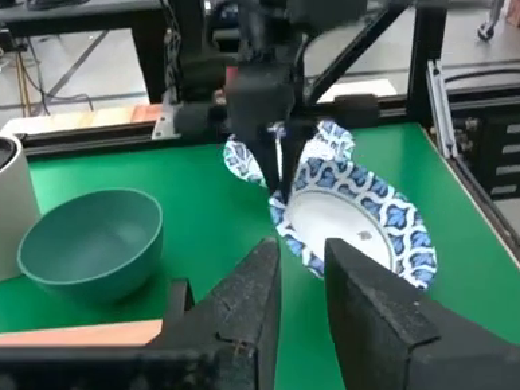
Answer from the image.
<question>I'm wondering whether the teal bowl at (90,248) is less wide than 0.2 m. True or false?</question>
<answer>true</answer>
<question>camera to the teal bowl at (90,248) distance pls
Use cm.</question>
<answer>51.0 cm</answer>
